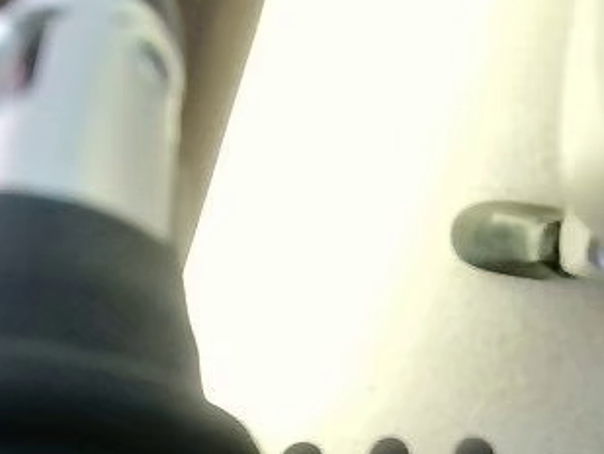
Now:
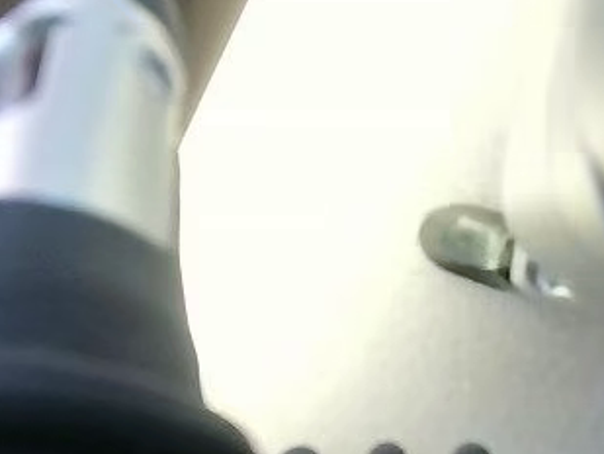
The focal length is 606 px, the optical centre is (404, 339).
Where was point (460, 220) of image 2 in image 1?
[493, 217]
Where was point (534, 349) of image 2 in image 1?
[584, 333]
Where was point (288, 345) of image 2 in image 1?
[337, 366]
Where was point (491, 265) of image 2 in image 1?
[532, 257]
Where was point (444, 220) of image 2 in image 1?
[476, 219]
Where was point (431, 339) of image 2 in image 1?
[479, 339]
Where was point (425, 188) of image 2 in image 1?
[450, 189]
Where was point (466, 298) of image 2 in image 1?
[508, 292]
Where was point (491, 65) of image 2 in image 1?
[500, 55]
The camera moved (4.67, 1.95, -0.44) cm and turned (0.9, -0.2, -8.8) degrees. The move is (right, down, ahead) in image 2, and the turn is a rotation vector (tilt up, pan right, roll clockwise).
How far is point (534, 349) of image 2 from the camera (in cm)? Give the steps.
In image 1: (584, 333)
Lens distortion: small
Corrected for the turn = (584, 333) rotated by (-0.9, 0.2, 8.8) degrees = (584, 370)
Shift in x = 584 − 534 = 50 px
Pixels from centre = 584 − 404 = 180 px
Depth = (focal length × move right − pixels from centre × move ahead) ÷ shift = (606 × 4.67 − 180 × (-0.44)) ÷ 50 = (2830.02 − (-79.2)) ÷ 50 = 2909.22 ÷ 50 = 58.2 cm
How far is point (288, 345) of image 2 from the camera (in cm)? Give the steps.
In image 1: (337, 366)
Lens distortion: small
Corrected for the turn = (337, 366) rotated by (-0.9, 0.2, 8.8) degrees = (335, 365)
Shift in x = 335 − 288 = 47 px
Pixels from centre = 335 − 404 = -69 px
Depth = (focal length × move right − pixels from centre × move ahead) ÷ shift = (606 × 4.67 − (-69) × (-0.44)) ÷ 47 = (2830.02 − 30.36) ÷ 47 = 2799.66 ÷ 47 = 59.6 cm
